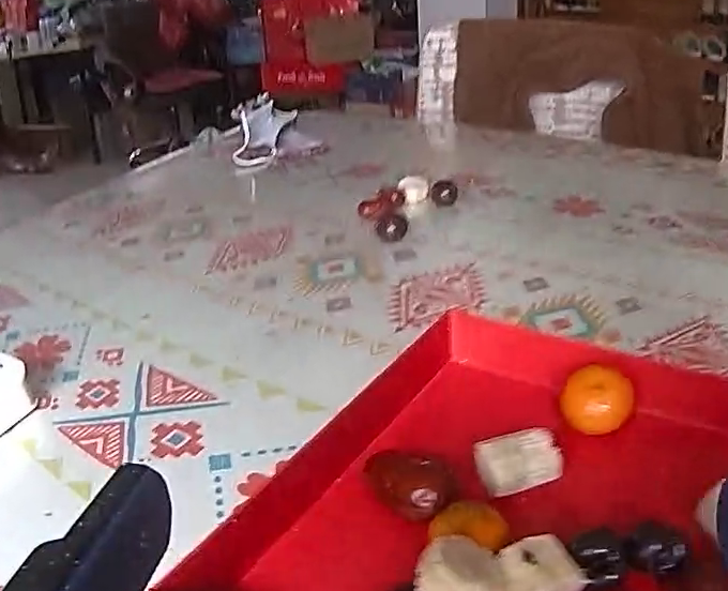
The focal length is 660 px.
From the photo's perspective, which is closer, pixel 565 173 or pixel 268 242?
pixel 268 242

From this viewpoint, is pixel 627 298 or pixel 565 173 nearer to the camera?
pixel 627 298

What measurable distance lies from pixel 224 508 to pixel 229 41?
3.758 m

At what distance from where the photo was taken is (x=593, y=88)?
3.078 ft

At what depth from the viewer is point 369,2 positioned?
285.1cm

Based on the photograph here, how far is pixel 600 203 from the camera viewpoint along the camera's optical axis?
60.2 cm

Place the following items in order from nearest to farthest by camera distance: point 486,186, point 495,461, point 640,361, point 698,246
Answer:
point 495,461
point 640,361
point 698,246
point 486,186

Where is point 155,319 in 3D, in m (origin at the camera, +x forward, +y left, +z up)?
(0.473, 0.155, -0.018)

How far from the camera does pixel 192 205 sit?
68.7 centimetres

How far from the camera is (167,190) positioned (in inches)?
29.18

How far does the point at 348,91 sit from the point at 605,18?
1.720 meters

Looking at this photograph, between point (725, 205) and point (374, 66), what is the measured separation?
7.890 feet

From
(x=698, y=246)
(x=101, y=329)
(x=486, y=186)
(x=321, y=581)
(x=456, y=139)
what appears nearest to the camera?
(x=321, y=581)

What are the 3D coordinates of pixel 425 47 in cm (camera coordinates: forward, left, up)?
(108.3, -10.0, 42.9)

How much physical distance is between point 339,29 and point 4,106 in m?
2.555

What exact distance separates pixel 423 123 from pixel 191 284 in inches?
19.73

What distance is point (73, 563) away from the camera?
0.078 m

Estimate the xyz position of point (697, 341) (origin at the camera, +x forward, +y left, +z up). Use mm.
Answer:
(390, -216, -31)

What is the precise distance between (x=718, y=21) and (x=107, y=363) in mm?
3573

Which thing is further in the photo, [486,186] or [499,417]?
[486,186]

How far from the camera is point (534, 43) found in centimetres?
97.2

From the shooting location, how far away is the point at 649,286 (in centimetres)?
45.6

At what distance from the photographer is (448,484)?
273mm
